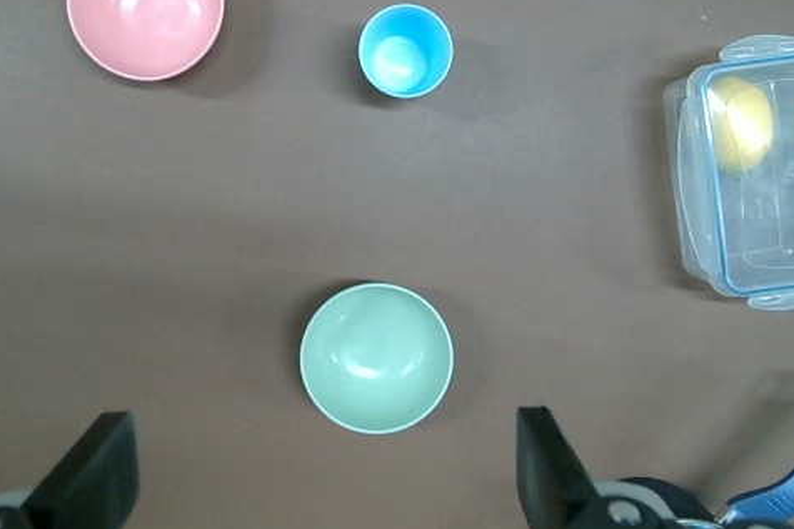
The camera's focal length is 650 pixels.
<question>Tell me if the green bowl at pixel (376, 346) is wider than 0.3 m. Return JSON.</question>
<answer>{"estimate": false}</answer>
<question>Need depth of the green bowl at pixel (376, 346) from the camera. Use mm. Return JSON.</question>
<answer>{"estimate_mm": 611}</answer>
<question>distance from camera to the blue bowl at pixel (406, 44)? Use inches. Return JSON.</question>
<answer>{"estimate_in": 24}</answer>
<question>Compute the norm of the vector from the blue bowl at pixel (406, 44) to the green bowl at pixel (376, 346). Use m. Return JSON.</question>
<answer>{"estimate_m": 0.28}</answer>
